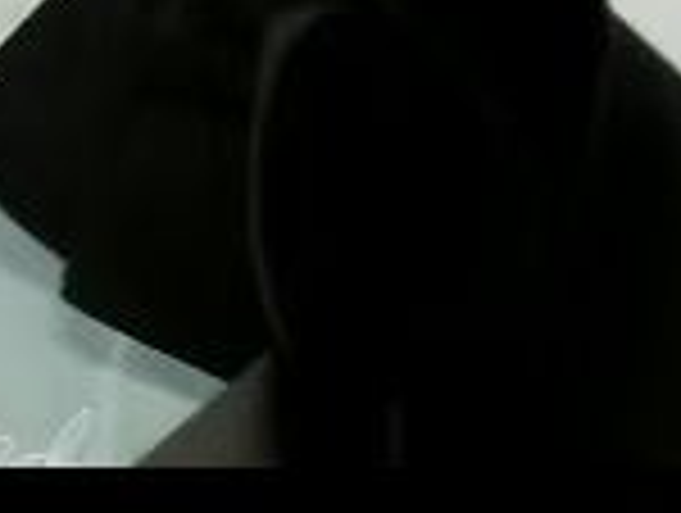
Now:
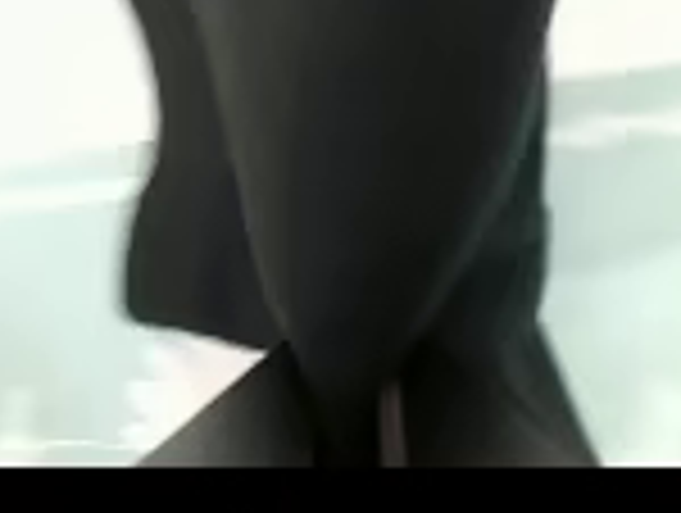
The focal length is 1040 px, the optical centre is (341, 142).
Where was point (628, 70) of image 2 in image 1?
out of view
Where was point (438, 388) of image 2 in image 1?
on the gripper
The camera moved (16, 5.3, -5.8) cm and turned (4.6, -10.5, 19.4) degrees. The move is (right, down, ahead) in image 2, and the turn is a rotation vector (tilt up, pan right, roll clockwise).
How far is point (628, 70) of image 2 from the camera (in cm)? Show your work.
In image 1: out of view, so can't triangulate
Depth ≈ 33.7 cm
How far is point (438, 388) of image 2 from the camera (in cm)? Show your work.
In image 1: it moves with the camera, so can't triangulate
Depth ≈ 15.6 cm
